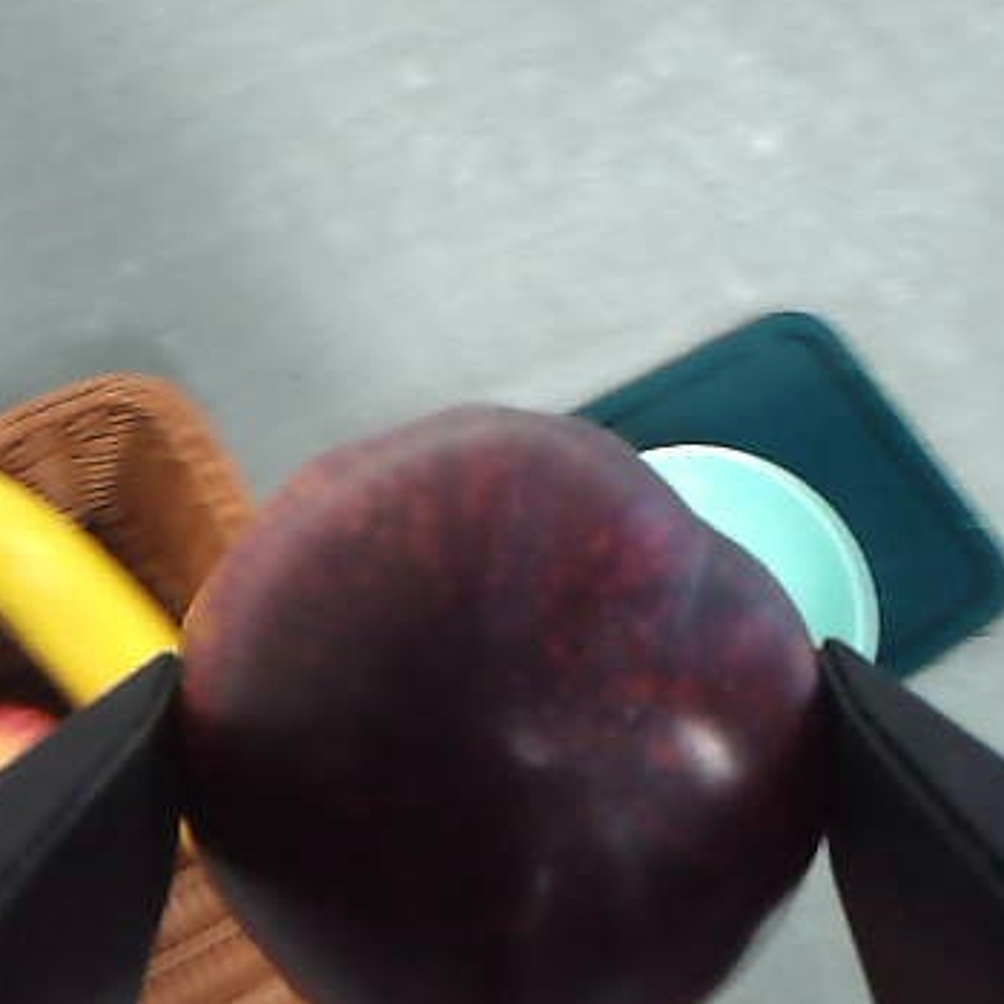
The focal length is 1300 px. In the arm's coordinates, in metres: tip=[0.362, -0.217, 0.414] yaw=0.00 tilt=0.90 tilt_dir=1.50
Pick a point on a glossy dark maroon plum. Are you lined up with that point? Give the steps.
Glossy dark maroon plum: at (500, 730)
Spot straight below the gripper: (517, 684)
Gap right in the image ~ -0.004 m
Gap up in the image ~ -0.011 m
Image right, in the arm's axes = (cos(yaw), sin(yaw)) = (cos(0.00), sin(0.00)) = (1.000, 0.000)
Image up, in the arm's axes = (-sin(yaw), cos(yaw)) = (0.000, 1.000)
Move = gap right * image right + gap up * image up = -0.004 * (1.000, 0.000) + (-0.011) * (0.000, 1.000) = (-0.004, -0.011) m
New position = tip + move = (0.362, -0.217) + (-0.004, -0.011) = (0.358, -0.228) m
Length of the move = sqrt((-0.004)**2 + (-0.011)**2) = 0.012 m
Lined up (within 0.02 m)? 0.012 < 0.02, so yes
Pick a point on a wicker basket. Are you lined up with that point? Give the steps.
Wicker basket: at (127, 440)
Spot straight below the gripper: (517, 684)
Gap right in the image ~ -0.118 m
Gap up in the image ~ 0.193 m
Image right, in the arm's axes = (cos(yaw), sin(yaw)) = (cos(0.00), sin(0.00)) = (1.000, 0.000)
Image up, in the arm's axes = (-sin(yaw), cos(yaw)) = (0.000, 1.000)
Move = gap right * image right + gap up * image up = -0.118 * (1.000, 0.000) + 0.193 * (0.000, 1.000) = (-0.118, 0.193) m
New position = tip + move = (0.362, -0.217) + (-0.118, 0.193) = (0.244, -0.024) m
Length of the move = sqrt((-0.118)**2 + 0.193**2) = 0.226 m
Lined up (within 0.02 m)? 0.226 >= 0.02, so no
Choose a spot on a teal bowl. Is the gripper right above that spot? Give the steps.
Teal bowl: at (787, 546)
Spot straight below the gripper: (517, 684)
Gap right in the image ~ 0.136 m
Gap up in the image ~ 0.166 m
Image right, in the arm's axes = (cos(yaw), sin(yaw)) = (cos(0.00), sin(0.00)) = (1.000, 0.000)
Image up, in the arm's axes = (-sin(yaw), cos(yaw)) = (0.000, 1.000)
Move = gap right * image right + gap up * image up = 0.136 * (1.000, 0.000) + 0.166 * (0.000, 1.000) = (0.136, 0.166) m
New position = tip + move = (0.362, -0.217) + (0.136, 0.166) = (0.498, -0.051) m
Length of the move = sqrt(0.136**2 + 0.166**2) = 0.215 m
Lined up (within 0.02 m)? 0.215 >= 0.02, so no
